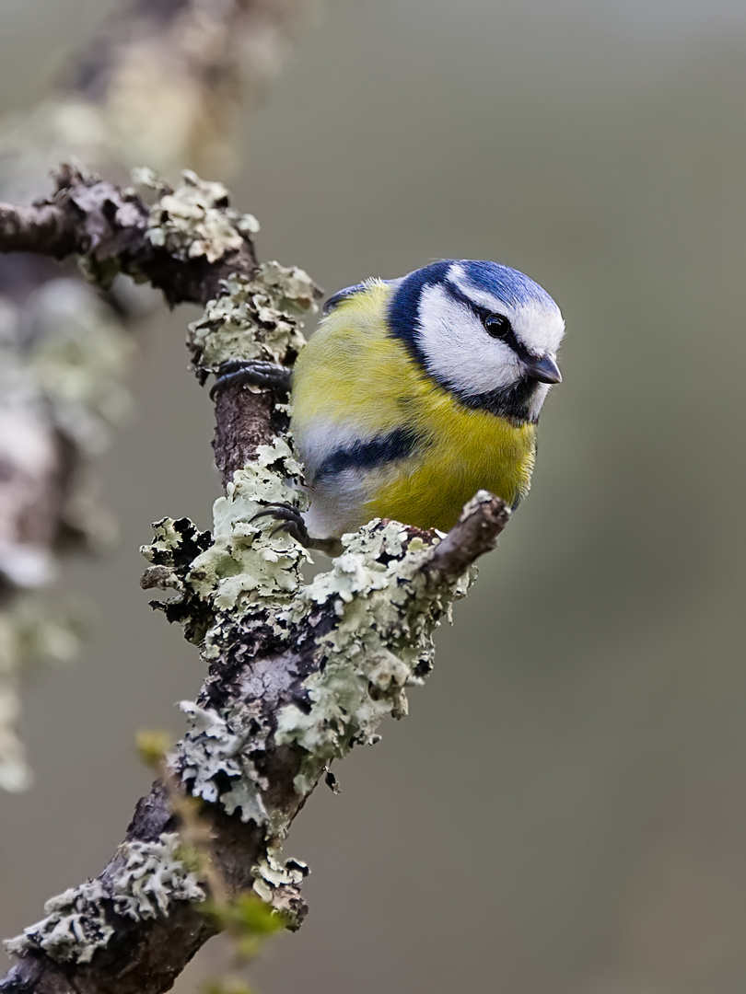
For the small bird, the width is 55mm.
